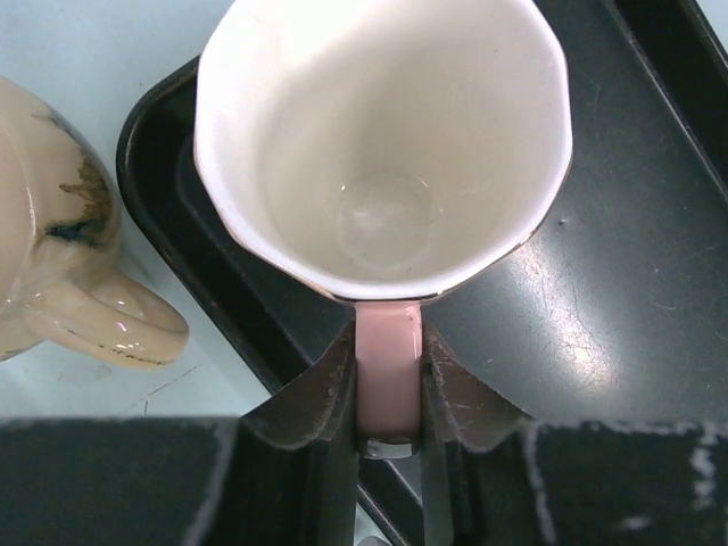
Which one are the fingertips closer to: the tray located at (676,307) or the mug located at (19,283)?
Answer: My pick is the mug.
